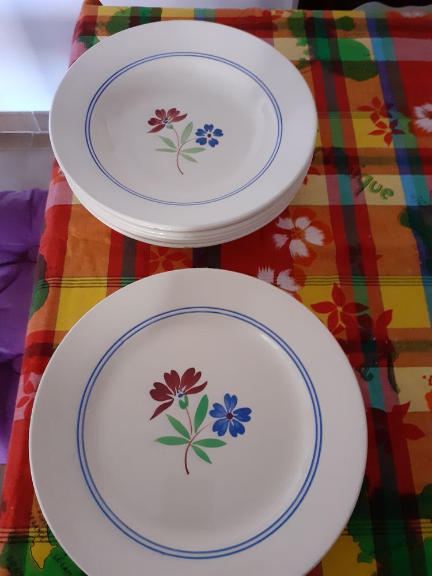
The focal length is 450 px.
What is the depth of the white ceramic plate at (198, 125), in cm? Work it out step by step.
Opposite edges: (49, 125), (316, 125)
Actual size ≈ 24.6 cm
Size in the image = 316 − 49 = 267 px
Distance from the camera = focal length × actual size / size in the image = 450 × 24.6 / 267 = 41.5 cm
